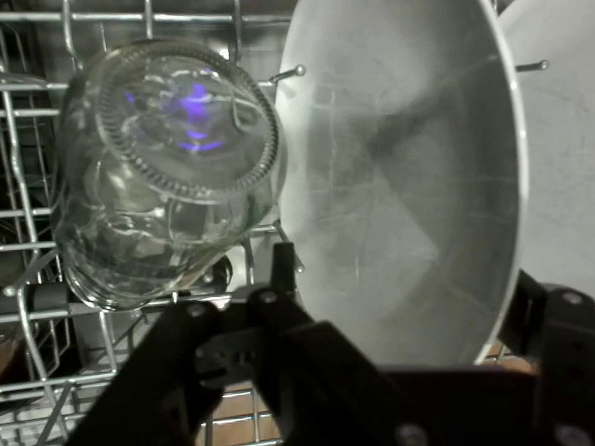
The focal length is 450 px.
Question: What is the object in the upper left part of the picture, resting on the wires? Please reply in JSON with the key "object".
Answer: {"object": "upside-down clear glass jar or drinking glass"}

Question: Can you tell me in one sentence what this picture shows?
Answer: A wrist or gripper camera looks down at a dishwasher rack holding an upside-down clear glass container and white dishes, with black gripper parts at the bottom of the view.

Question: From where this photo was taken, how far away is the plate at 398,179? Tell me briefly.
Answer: The camera depth at the plate at 398,179 is 196 millimeters.

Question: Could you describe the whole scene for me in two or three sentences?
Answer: The view looks down into a metal wire dish rack. A clear glass container sits upside down next to a large white dish standing on its edge, and another white dish is partly visible beyond it. Dark gripper parts, out of focus, reach into the picture from the bottom.

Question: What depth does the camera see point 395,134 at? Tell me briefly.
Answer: Point 395,134 has a depth from the camera of 193 millimeters.

